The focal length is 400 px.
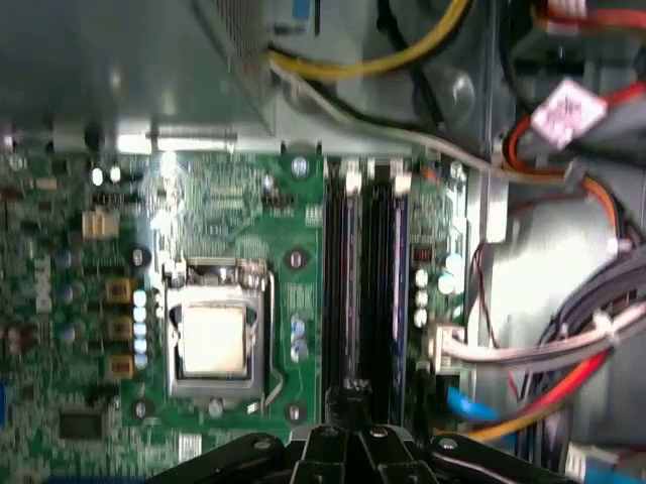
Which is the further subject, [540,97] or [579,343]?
[540,97]

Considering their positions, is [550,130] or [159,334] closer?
[550,130]

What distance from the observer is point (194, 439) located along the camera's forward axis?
197mm

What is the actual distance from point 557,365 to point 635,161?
7.3 centimetres

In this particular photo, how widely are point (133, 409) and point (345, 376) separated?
0.347 feet

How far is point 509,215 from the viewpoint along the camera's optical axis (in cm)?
20.5

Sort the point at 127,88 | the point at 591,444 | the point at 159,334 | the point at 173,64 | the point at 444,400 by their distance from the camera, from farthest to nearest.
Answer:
1. the point at 591,444
2. the point at 159,334
3. the point at 444,400
4. the point at 127,88
5. the point at 173,64

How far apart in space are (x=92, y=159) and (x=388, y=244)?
14.4 centimetres

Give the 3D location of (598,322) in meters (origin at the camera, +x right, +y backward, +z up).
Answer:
(0.097, -0.139, -0.026)

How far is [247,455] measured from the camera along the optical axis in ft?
0.298

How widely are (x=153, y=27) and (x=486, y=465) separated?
0.387 feet

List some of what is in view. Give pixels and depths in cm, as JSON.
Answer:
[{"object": "square processor socket", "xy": [211, 337], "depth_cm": 18.8}]

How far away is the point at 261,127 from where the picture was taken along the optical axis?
0.582ft

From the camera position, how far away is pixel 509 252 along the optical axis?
207 mm

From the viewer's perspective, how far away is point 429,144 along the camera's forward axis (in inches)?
7.19

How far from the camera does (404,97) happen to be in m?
0.196

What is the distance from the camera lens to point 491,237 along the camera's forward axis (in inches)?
7.72

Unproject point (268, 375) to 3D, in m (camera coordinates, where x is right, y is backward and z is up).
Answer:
(-0.026, -0.194, -0.062)
